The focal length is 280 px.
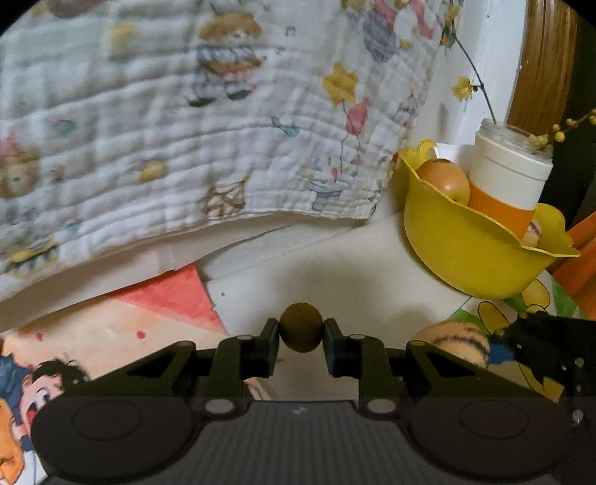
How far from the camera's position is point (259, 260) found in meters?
0.243

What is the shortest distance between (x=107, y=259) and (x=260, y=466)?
160 mm

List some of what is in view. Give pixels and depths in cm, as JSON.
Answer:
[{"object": "small brown fruit", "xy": [301, 327], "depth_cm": 14.4}, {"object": "quilted cloth", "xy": [186, 131], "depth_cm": 12.5}, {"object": "white tabletop", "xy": [335, 269], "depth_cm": 25.3}]

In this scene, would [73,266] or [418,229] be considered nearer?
[73,266]

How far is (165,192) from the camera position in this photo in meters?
0.137

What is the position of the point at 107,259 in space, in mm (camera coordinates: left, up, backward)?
(123, -1, -143)

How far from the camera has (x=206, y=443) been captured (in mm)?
43

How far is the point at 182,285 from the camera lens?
0.201m

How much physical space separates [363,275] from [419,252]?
0.206 feet

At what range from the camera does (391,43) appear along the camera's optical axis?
0.471ft

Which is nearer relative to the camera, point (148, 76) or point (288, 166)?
point (148, 76)

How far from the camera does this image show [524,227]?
197 mm

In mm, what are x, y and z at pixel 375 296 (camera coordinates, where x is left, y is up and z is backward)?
(-65, -33, -234)

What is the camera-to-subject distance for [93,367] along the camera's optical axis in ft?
0.471

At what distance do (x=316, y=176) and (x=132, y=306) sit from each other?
0.169 metres

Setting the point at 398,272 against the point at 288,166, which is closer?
the point at 288,166

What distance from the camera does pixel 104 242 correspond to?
0.125 metres

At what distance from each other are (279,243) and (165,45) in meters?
0.186
